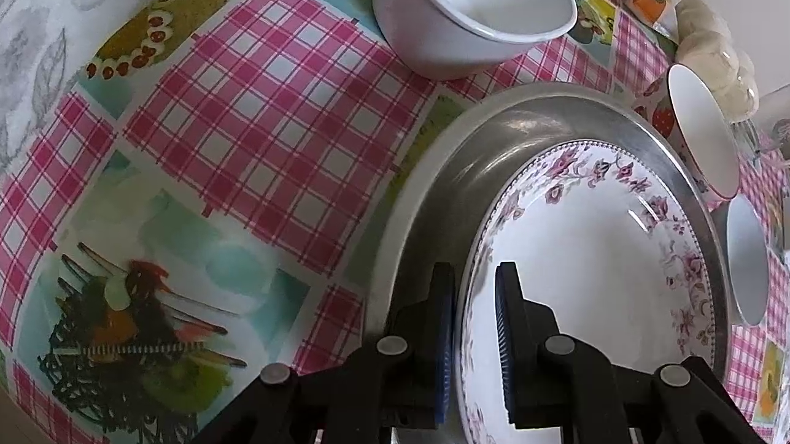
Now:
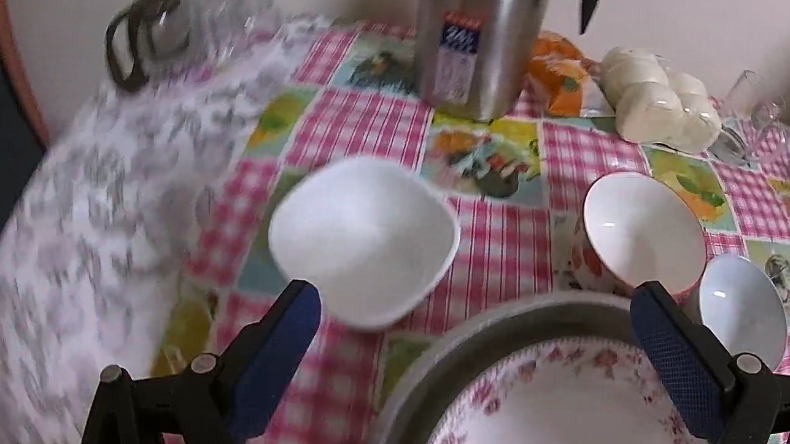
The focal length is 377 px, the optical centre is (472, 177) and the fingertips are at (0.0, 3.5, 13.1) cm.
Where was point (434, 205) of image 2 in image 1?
out of view
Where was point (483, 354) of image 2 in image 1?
[568, 129]
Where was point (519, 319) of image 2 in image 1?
[609, 115]
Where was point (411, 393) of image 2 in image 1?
[490, 121]
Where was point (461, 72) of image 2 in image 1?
out of view
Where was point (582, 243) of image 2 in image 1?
[655, 105]
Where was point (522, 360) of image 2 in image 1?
[602, 156]
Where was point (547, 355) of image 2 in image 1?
[621, 168]
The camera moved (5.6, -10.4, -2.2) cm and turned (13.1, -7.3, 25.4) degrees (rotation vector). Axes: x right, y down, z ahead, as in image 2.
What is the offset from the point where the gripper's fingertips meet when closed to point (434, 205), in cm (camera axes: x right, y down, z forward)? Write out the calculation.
In image 1: out of view, so can't triangulate
Estimated depth ≈ 24.8 cm
Right of the camera = (x − centre x) × depth / focal length = (434 − 472) × 24.8 / 377 = -2.5 cm
Down from the camera = (y − centre y) × depth / focal length = (205 − 177) × 24.8 / 377 = 1.8 cm
From the fingertips = (right, down, depth) − fingertips = (-2.5, 1.8, 24.8) − (0.0, 3.5, 13.1) = (-2.5, -1.7, 11.7) cm
Between the fingers? no
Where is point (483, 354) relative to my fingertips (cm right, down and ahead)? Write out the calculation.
In image 1: (568, 129)
Lens distortion: too large to triangulate
Estimated depth ≈ 18.7 cm
Right of the camera ≈ 0.6 cm
Down from the camera ≈ 9.5 cm
From the fingertips = (right, down, depth) − fingertips = (0.6, 9.5, 18.7) − (0.0, 3.5, 13.1) = (0.6, 6.0, 5.6) cm
Between the fingers? no
